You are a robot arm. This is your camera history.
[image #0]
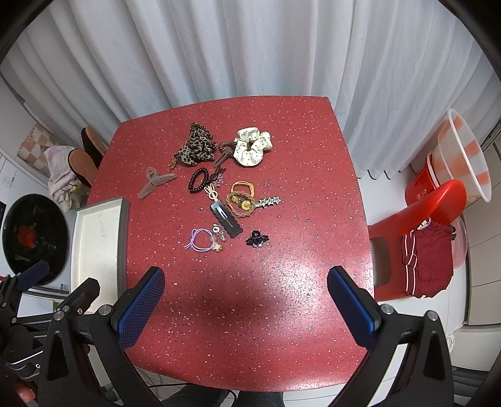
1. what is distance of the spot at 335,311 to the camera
0.296 m
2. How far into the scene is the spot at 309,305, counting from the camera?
0.306 m
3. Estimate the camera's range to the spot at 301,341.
0.283 m
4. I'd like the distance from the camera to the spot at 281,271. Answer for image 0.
0.336 m
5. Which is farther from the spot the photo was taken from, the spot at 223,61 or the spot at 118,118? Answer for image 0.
The spot at 118,118
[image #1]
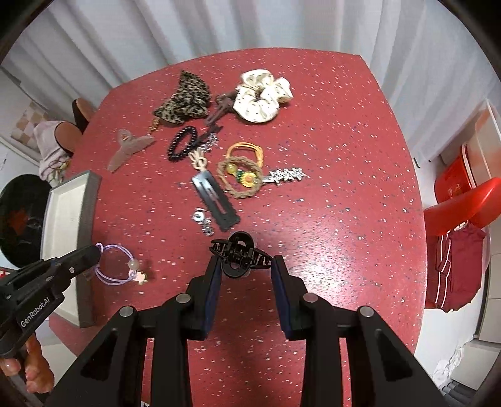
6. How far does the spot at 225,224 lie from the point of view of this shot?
0.224 m
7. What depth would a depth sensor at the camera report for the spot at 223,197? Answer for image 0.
0.403 m
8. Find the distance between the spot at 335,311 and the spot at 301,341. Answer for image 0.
0.083 m
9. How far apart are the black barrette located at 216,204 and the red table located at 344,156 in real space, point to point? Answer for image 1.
0.182 m
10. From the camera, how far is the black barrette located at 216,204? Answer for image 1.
0.232 m
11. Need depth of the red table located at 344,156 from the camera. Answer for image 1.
0.230 m
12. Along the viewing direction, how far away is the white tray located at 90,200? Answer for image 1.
0.272 m
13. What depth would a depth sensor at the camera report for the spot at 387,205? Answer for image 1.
0.202 m
